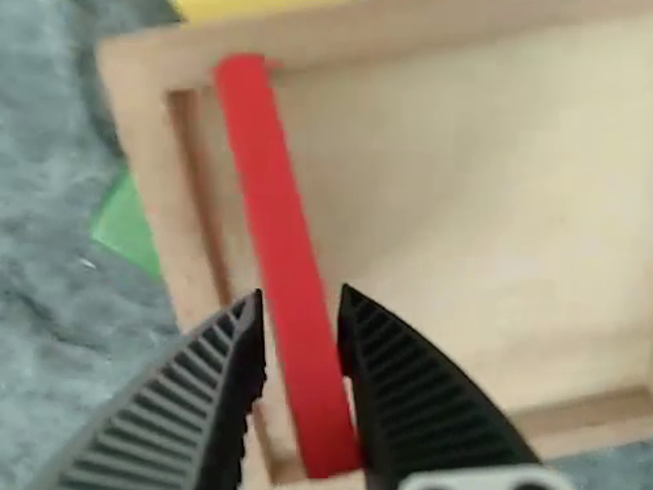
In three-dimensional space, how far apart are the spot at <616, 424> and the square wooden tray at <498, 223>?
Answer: 67 millimetres
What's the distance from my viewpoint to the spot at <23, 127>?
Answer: 123 millimetres
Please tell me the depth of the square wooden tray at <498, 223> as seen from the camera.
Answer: 134 millimetres
